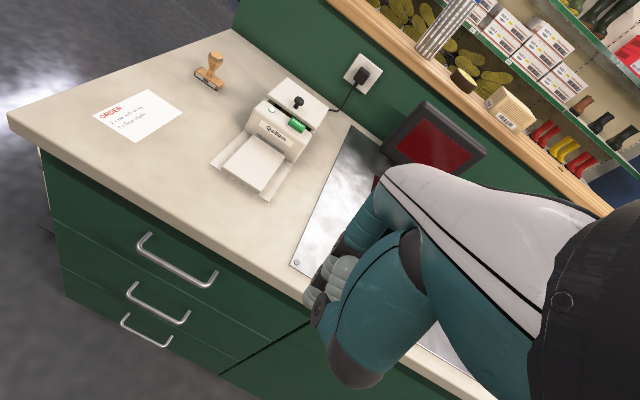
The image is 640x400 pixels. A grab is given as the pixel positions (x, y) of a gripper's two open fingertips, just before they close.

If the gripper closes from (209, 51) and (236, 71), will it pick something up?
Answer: No

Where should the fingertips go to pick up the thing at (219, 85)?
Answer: [[199, 55], [228, 76]]

